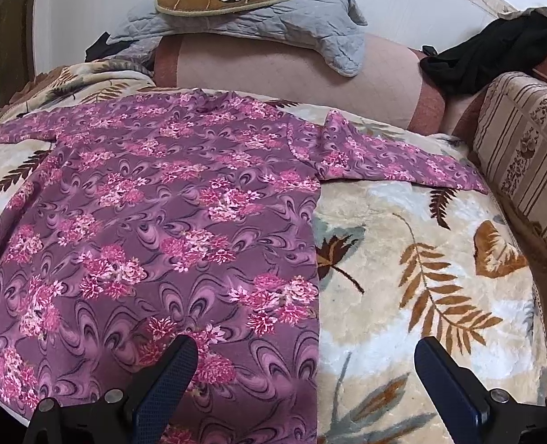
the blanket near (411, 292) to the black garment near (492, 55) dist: 665 millimetres.
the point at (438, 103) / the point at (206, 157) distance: 591 millimetres.
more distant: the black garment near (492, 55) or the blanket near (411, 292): The black garment.
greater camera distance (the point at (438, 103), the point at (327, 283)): The point at (438, 103).
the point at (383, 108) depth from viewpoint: 596 millimetres.
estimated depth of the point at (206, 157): 357 millimetres.
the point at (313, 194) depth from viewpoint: 324 millimetres.
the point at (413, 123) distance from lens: 605 millimetres.
